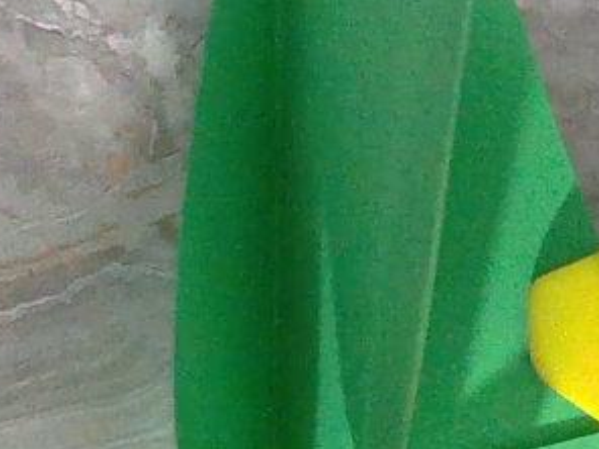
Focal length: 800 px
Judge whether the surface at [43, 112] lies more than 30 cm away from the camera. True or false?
False.
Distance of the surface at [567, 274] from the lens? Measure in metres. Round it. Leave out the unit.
0.11
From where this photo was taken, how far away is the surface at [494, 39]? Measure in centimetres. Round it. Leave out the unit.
14
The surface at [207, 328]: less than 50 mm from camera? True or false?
False.
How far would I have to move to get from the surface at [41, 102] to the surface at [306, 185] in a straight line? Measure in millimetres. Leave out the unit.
42
